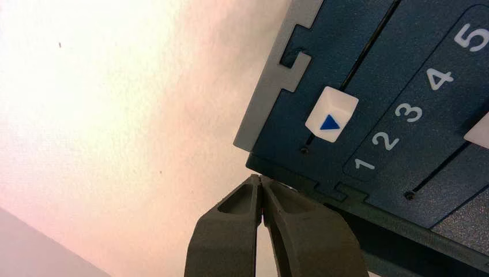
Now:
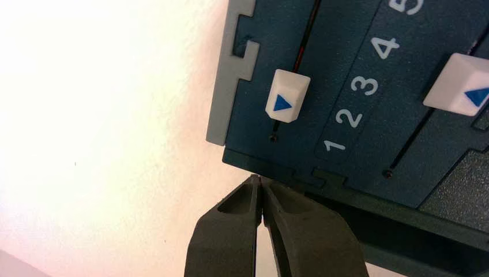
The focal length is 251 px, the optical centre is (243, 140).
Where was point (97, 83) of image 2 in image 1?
out of view
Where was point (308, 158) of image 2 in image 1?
moved
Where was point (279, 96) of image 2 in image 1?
moved
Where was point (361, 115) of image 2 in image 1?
moved
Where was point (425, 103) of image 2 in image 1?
moved
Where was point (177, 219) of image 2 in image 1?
[188, 144]
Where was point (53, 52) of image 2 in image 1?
out of view
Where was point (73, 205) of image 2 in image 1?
[45, 108]
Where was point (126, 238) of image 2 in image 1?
[110, 163]
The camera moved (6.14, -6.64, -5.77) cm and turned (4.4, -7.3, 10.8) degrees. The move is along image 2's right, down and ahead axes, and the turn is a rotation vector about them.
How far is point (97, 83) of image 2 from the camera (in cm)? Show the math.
Same point in image 1: out of view, so can't triangulate
Depth: about 23.3 cm
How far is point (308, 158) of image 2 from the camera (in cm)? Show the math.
Same point in image 1: it moved, so can't triangulate
Depth: about 11.2 cm
